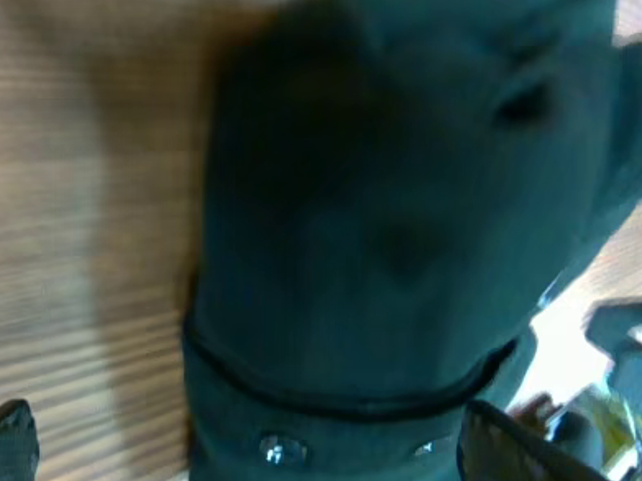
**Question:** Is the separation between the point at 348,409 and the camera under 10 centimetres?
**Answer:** No.

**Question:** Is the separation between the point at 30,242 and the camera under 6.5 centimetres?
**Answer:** No.

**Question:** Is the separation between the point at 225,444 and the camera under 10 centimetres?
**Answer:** No.

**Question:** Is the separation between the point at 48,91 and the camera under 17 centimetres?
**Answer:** Yes.

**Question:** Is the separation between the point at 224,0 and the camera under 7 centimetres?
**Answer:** No.

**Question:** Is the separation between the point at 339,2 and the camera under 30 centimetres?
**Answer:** Yes.

